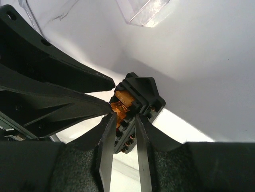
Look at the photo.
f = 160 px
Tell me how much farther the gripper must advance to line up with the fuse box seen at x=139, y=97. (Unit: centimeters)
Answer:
0.9 centimeters
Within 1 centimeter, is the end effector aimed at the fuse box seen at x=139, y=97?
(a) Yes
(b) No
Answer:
b
